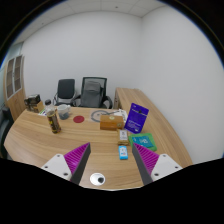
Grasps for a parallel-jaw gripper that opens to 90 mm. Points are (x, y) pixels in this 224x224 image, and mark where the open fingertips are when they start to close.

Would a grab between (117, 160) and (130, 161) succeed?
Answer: No

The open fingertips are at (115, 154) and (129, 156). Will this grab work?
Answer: Yes

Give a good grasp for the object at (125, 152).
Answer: [[116, 153], [127, 153]]

